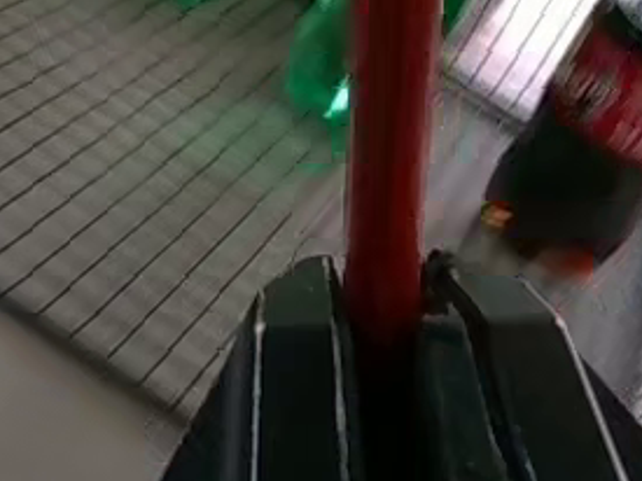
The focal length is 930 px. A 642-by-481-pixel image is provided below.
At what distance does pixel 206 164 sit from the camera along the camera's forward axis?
0.352 meters

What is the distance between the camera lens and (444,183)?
1.310 ft

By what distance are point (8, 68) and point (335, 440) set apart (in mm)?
315

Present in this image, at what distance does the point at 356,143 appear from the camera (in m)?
0.080

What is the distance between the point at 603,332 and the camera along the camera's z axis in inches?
14.47

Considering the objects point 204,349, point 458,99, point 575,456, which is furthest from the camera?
point 458,99

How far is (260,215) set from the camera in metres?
0.344

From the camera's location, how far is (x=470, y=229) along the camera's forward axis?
1.258ft

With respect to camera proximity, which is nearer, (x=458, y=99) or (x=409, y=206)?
(x=409, y=206)

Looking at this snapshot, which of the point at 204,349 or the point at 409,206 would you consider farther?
the point at 204,349

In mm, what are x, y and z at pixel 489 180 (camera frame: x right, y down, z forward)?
(70, -25, 388)

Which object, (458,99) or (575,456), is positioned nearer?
(575,456)

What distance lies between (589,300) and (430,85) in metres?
0.318

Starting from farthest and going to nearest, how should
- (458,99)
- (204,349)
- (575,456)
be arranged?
(458,99) > (204,349) > (575,456)

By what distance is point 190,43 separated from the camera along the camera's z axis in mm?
402

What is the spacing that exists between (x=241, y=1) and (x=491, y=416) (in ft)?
1.283

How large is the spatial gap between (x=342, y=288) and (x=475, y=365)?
0.017 meters

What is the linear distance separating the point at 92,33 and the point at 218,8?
0.069 m

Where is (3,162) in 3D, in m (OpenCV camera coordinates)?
(-0.110, -0.027, 0.313)

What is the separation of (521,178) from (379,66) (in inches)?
11.73

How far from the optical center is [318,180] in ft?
1.219

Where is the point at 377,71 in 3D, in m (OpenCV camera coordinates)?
(0.005, -0.014, 0.077)

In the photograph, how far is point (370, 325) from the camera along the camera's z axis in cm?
8.2
